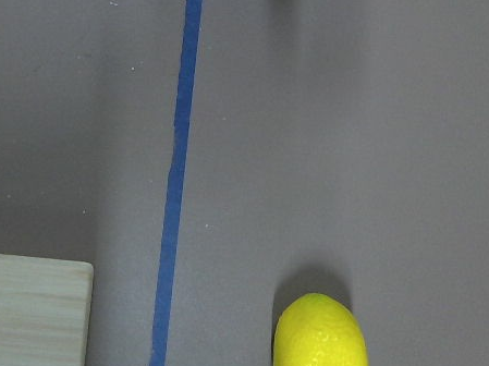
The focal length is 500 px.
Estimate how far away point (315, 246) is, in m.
0.322
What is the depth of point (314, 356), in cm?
27.9
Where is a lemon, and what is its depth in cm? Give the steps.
Pixel: (318, 339)
Endpoints: (276, 332), (361, 332)
Span in the image = 361 - 276 = 85 px
True span: about 4.9 cm
Distance from the camera = focal length * true span / span in the image = 500 * 4.9 / 85 = 28.8 cm
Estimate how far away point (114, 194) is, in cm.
31.5
